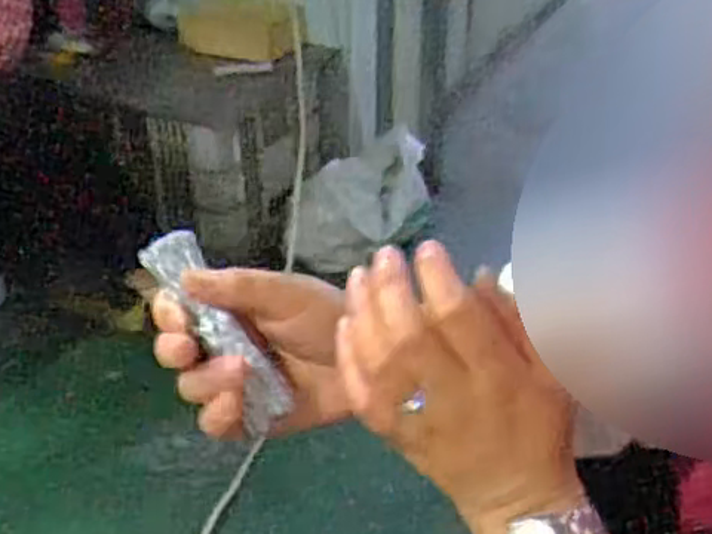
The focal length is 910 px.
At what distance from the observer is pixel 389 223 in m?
1.581

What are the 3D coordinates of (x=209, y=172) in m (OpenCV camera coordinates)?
(-0.241, -0.155, 1.491)

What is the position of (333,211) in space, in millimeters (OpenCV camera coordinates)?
(-41, -98, 1599)

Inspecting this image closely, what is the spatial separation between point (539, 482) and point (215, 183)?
1135 mm

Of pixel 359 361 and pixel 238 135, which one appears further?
pixel 238 135

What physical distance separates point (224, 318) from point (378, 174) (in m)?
1.203

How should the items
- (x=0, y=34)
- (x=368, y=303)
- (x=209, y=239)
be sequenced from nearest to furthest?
(x=368, y=303) < (x=0, y=34) < (x=209, y=239)

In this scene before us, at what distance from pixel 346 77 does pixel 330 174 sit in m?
0.264

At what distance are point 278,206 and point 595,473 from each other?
1108 mm

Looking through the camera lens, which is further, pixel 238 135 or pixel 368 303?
pixel 238 135

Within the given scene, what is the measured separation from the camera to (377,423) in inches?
16.82

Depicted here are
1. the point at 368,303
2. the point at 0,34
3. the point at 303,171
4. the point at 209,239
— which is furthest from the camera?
the point at 303,171

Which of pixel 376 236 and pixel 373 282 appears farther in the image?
pixel 376 236

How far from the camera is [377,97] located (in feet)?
5.975

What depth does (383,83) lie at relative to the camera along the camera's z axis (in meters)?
1.816

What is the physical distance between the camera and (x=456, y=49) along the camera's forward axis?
1789 mm

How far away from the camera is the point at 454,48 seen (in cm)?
178.8

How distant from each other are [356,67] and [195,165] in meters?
0.475

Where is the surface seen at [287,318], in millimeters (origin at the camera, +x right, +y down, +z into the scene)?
(-35, 26, 455)

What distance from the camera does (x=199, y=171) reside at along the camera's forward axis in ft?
4.879

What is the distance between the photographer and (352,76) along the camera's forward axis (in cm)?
180.7

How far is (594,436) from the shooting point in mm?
532

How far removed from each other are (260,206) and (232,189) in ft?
0.343
